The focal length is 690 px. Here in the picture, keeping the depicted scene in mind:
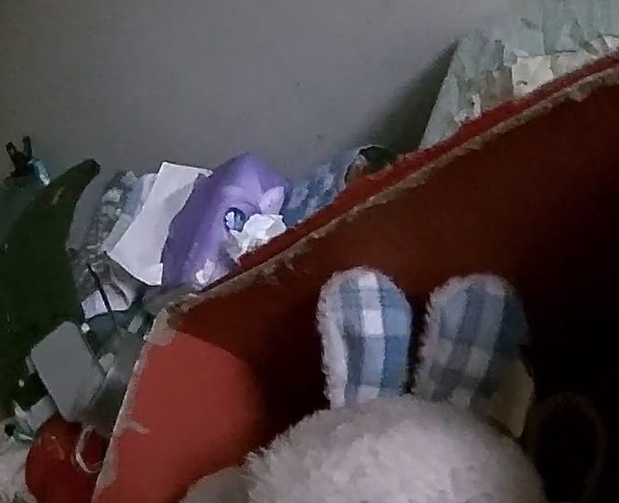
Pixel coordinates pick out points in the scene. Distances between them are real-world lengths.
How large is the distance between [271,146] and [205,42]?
143mm

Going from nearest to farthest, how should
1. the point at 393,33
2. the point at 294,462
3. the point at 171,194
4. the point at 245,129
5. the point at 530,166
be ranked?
the point at 294,462 → the point at 530,166 → the point at 393,33 → the point at 171,194 → the point at 245,129

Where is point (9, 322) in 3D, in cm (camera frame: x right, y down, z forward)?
(-31.6, 6.3, 68.1)

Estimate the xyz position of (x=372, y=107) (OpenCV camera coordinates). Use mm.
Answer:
(58, -141, 668)

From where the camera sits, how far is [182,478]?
25.3cm

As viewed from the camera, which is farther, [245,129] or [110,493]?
[245,129]

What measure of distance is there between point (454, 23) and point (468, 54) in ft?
0.169

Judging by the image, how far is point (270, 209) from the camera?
25.53 inches

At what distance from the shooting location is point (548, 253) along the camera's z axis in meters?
0.188

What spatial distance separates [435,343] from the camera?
20.4 centimetres

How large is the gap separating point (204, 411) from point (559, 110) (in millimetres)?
182

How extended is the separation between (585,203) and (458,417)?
0.218 ft

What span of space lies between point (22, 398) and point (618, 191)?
27.62 inches

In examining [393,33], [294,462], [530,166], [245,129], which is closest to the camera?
[294,462]

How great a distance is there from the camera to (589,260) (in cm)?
18.4

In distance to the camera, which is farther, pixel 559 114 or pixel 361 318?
pixel 361 318

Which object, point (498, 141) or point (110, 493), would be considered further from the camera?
point (110, 493)

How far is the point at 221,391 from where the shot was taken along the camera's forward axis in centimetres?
28.0

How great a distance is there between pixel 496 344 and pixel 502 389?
1.4 cm

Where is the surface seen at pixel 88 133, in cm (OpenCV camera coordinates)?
(-27.7, -15.2, 83.6)

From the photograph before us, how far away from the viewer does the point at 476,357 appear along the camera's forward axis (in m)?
0.200

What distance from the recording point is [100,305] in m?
0.629

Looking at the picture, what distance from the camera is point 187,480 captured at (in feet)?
0.833
